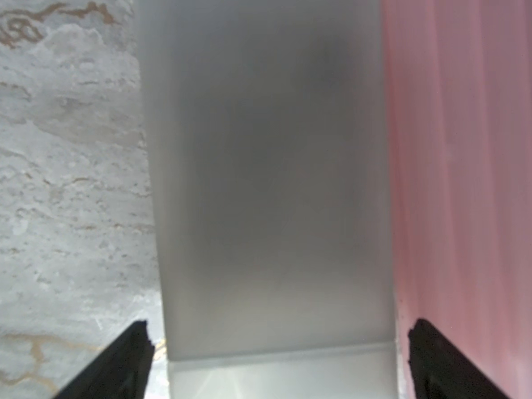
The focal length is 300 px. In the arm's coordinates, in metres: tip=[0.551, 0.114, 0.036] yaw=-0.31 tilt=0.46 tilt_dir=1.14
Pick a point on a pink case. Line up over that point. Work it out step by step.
Pink case: pixel (507, 139)
Going straight down, the gripper lands at: (282, 315)
Gap right in the image ≈ 0.083 m
Gap up in the image ≈ 0.061 m
Image right, in the arm's axes = (cos(yaw), sin(yaw)) = (cos(-0.31), sin(-0.31)) = (0.952, -0.305)
Image up, in the arm's axes = (-sin(yaw), cos(yaw)) = (0.305, 0.952)
Move = gap right × image right + gap up × image up = 0.083 × (0.952, -0.305) + 0.061 × (0.305, 0.952) = (0.098, 0.033) m
Target = tip + move = (0.551, 0.114) + (0.098, 0.033) = (0.649, 0.147) m
Length of the move = √(0.098² + 0.033²) = 0.103 m
Lined up before the move (within 0.02 m)? 0.103 ≥ 0.02, so no
